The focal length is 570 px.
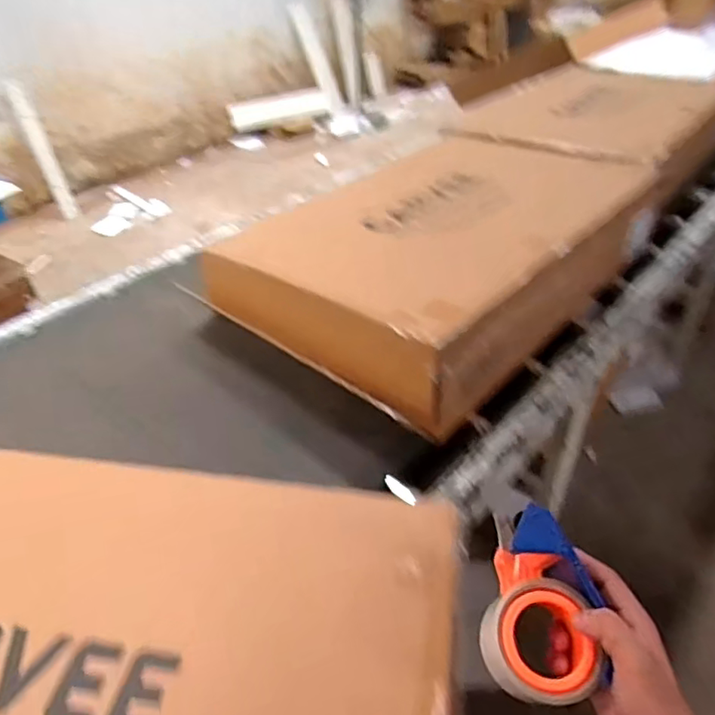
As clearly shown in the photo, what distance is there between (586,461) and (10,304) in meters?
2.10

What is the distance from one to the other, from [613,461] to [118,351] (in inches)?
66.30

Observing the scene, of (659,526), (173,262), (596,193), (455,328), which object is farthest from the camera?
(659,526)

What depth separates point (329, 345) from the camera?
1.01 meters

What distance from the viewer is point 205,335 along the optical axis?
1185mm

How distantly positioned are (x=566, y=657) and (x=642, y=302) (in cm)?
101.4

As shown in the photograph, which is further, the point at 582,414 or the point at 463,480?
the point at 582,414

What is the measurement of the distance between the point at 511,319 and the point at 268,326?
1.473 ft

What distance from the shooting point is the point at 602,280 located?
1.30 m

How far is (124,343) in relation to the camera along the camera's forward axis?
3.953 ft

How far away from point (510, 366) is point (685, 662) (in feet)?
3.65

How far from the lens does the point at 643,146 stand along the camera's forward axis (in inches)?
58.55

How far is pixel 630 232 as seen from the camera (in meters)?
1.27

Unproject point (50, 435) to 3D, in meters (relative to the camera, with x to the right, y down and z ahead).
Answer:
(-0.563, 0.143, 1.051)

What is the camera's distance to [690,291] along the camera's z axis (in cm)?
215.1

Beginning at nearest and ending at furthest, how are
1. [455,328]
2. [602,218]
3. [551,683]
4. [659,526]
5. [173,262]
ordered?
[551,683], [455,328], [602,218], [173,262], [659,526]

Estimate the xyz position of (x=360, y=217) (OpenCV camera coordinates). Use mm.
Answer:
(6, -302, 1238)

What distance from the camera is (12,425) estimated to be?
1062 mm

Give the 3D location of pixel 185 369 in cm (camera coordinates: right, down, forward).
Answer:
(-33.9, 2.5, 113.5)

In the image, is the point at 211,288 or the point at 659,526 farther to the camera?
the point at 659,526

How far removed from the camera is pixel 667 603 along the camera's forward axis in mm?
1641

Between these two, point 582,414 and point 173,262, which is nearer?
point 582,414

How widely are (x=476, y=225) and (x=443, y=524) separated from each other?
70.0 cm
